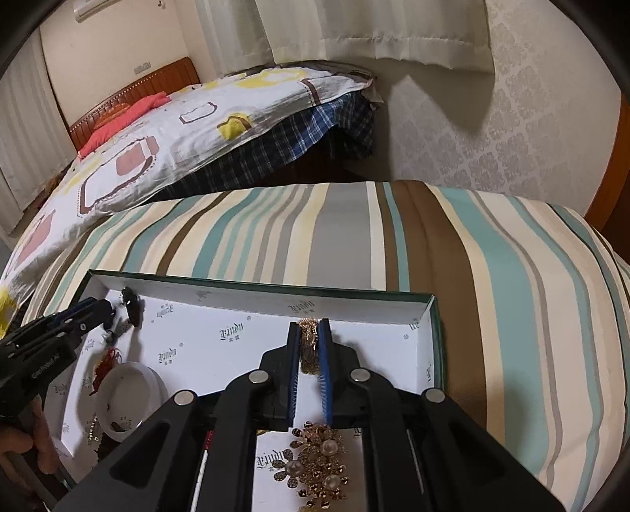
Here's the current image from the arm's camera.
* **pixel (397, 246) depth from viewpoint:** 17.9 centimeters
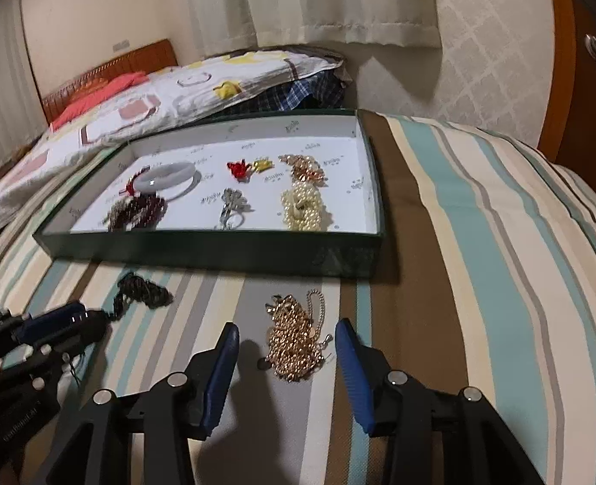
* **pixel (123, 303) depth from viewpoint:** 14.7 centimeters
